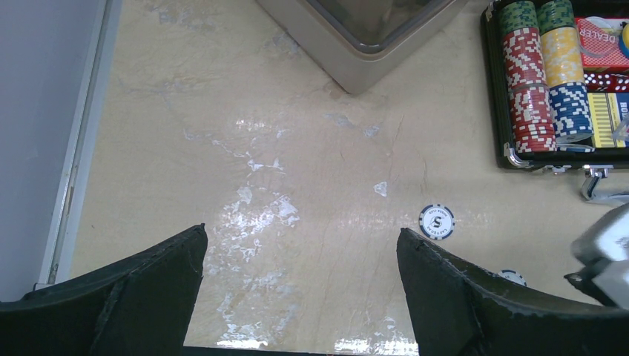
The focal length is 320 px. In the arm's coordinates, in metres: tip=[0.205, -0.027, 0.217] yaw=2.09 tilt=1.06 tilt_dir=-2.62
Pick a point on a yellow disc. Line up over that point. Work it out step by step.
Yellow disc: pixel (560, 40)
Where the gripper would land: (311, 243)
Error right in the image ≈ 0.277 m
Error up in the image ≈ 0.223 m
Image right, in the arm's axes = (cos(yaw), sin(yaw)) = (cos(2.09), sin(2.09)) = (-0.496, 0.868)
Image up, in the arm's axes = (-sin(yaw), cos(yaw)) = (-0.868, -0.496)
Move = error right × image right + error up × image up = 0.277 × (-0.496, 0.868) + 0.223 × (-0.868, -0.496) = (-0.331, 0.130) m
Target = tip + move = (0.205, -0.027) + (-0.331, 0.130) = (-0.126, 0.103) m
Length of the move = √((-0.331)² + 0.130²) = 0.356 m
Lined up before moving (within 0.02 m)? 0.356 ≥ 0.02, so no
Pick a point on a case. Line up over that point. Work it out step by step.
Case: pixel (597, 162)
Where the gripper would land: (311, 243)
Error right in the image ≈ 0.307 m
Error up in the image ≈ 0.085 m
Image right, in the arm's axes = (cos(yaw), sin(yaw)) = (cos(2.09), sin(2.09)) = (-0.496, 0.868)
Image up, in the arm's axes = (-sin(yaw), cos(yaw)) = (-0.868, -0.496)
Move = error right × image right + error up × image up = 0.307 × (-0.496, 0.868) + 0.085 × (-0.868, -0.496) = (-0.226, 0.224) m
Target = tip + move = (0.205, -0.027) + (-0.226, 0.224) = (-0.021, 0.197) m
Length of the move = √((-0.226)² + 0.224²) = 0.318 m
Lined up before moving (within 0.02 m)? 0.318 ≥ 0.02, so no
